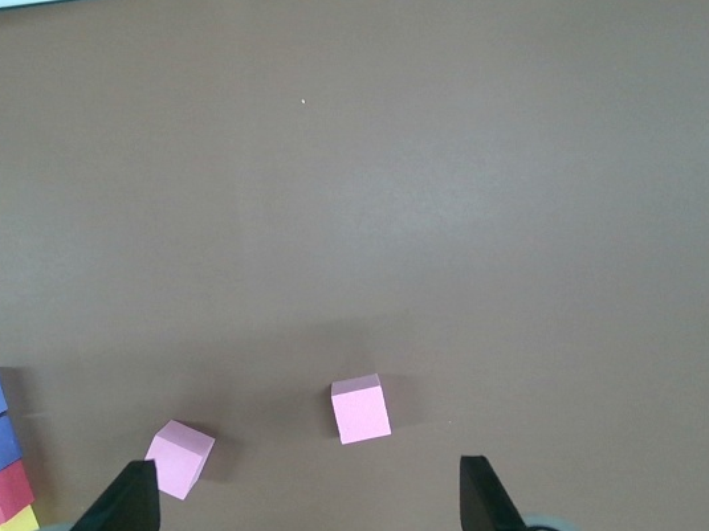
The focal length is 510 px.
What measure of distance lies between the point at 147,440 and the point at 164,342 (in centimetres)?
13.3

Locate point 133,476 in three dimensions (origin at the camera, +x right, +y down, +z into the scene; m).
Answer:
(-0.059, 0.056, 0.134)

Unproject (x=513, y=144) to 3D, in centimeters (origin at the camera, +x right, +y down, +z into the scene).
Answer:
(20.1, -15.2, 65.5)

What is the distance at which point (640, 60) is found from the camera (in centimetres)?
65.3

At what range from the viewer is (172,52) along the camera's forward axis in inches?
25.62

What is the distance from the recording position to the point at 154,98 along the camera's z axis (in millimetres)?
651

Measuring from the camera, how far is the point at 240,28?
651 millimetres

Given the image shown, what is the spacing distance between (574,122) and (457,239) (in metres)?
0.21

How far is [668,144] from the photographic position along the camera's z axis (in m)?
0.66

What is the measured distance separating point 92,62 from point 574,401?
758 mm

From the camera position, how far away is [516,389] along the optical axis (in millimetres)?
661

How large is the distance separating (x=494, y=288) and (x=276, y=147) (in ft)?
1.08

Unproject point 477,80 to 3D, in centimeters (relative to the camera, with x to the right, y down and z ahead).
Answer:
(15.5, -23.3, 65.3)

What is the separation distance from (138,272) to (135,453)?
9.45 inches

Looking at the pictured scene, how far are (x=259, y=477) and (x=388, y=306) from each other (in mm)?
282

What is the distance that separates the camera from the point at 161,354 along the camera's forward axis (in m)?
0.66

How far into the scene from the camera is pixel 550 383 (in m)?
0.66

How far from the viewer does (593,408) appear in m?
0.66
